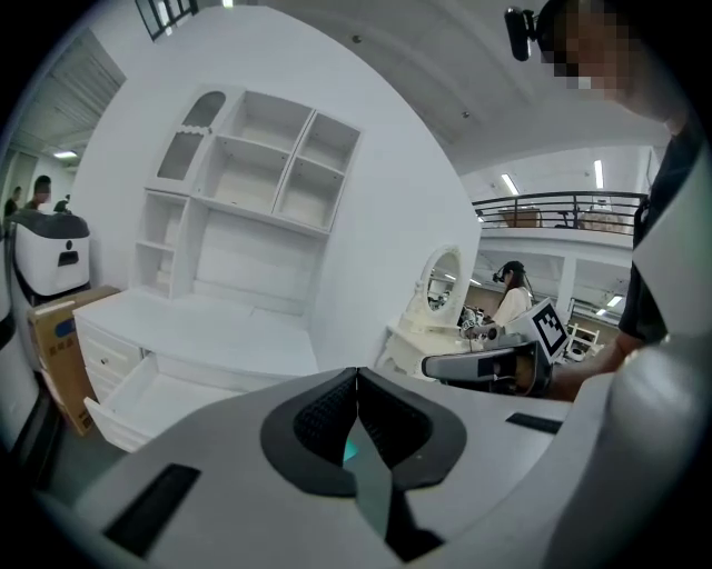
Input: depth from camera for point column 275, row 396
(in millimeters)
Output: 67
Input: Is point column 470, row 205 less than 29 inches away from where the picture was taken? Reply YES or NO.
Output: NO
